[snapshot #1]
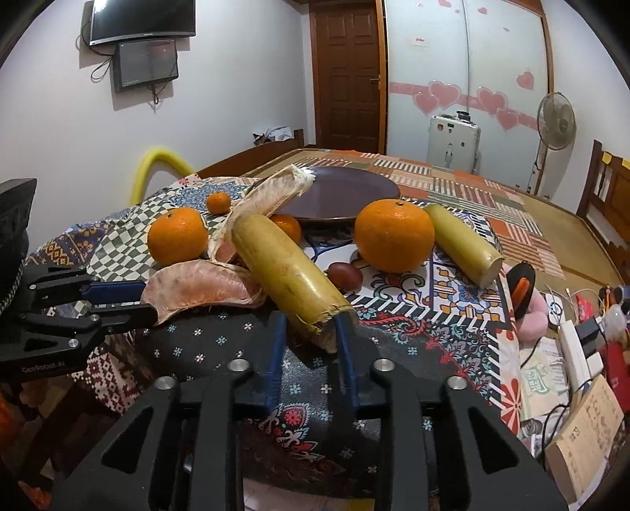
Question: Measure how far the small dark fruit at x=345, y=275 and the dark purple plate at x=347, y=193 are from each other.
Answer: 0.168 m or so.

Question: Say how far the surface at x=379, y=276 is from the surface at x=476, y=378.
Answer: Close to 0.112 m.

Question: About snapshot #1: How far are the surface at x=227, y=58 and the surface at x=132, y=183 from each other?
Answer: Somewhere around 1.178 m.

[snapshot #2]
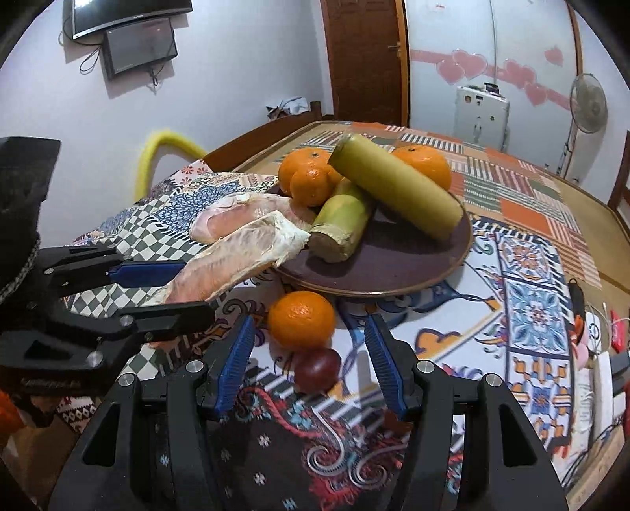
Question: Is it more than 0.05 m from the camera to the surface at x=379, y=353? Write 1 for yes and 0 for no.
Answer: 1

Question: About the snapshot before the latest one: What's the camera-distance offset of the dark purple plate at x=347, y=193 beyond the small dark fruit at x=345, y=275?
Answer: 0.133 m.

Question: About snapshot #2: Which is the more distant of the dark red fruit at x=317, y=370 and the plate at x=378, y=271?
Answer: The plate.

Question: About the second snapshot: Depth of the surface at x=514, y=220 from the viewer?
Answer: 0.469 m from the camera.

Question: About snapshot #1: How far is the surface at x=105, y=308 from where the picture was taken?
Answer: Approximately 0.117 m.

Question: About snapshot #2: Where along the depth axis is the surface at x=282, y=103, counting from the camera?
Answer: The depth is 1.603 m.

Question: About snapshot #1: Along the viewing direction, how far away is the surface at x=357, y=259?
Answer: Somewhere near 0.212 m.

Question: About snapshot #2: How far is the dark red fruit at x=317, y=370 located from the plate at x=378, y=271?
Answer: 0.078 m

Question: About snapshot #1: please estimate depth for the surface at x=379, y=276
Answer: Approximately 0.193 m.

